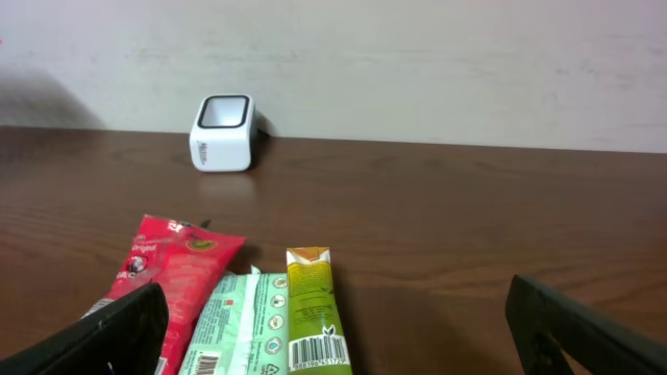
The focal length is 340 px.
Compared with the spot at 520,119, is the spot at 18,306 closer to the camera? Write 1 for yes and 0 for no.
1
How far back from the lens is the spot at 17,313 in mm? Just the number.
297
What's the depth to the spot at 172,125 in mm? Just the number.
650
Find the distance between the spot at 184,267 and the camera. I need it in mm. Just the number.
291
